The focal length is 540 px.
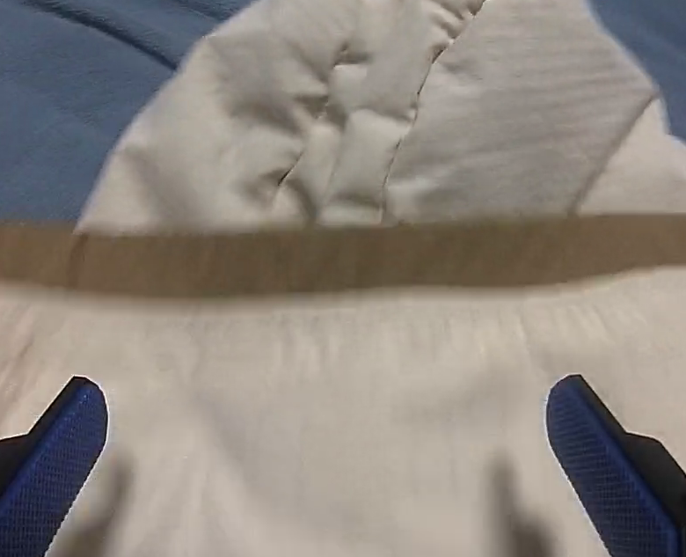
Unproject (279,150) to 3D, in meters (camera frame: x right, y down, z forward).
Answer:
(-0.022, -0.044, 0.183)

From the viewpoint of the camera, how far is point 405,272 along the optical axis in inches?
6.71

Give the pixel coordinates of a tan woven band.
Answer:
(328, 262)

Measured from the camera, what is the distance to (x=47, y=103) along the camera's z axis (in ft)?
0.805

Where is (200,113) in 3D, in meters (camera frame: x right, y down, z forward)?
(-0.049, -0.057, 0.178)

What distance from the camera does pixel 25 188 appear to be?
222 mm

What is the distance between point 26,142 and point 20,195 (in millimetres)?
33

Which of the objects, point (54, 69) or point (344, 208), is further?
point (54, 69)

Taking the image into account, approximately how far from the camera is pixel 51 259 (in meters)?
0.164

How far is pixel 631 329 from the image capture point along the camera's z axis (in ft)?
0.530

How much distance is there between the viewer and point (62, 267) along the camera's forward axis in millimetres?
163

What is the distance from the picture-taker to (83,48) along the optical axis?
0.872ft

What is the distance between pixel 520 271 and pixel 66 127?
223mm

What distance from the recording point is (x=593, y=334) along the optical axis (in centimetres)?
16.0

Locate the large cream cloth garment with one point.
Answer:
(328, 491)

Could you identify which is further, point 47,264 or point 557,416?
point 47,264

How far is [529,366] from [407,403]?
0.038 meters

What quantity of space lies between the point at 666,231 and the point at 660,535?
14.4 centimetres
